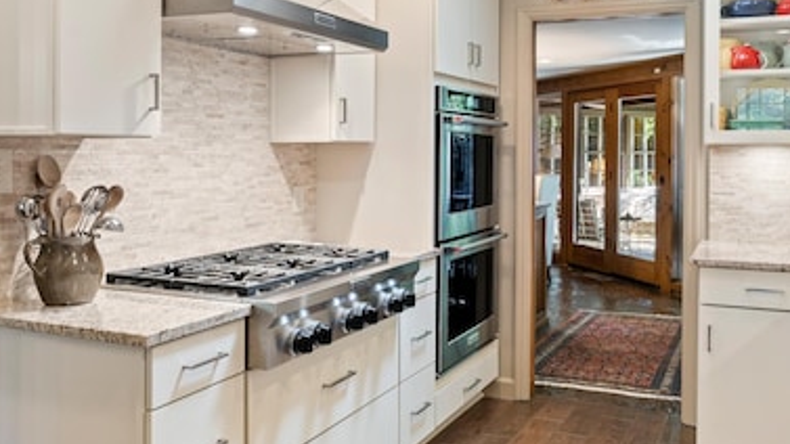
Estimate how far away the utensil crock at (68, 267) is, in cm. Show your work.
Edges: (24, 262), (103, 262)
Real span ≈ 21.6 cm
Span in pixels = 103 − 24 = 79 px
Focal length ≈ 730 px
Distance = focal length × real span ÷ span in pixels = 730 × 21.6 ÷ 79 = 199.6 cm
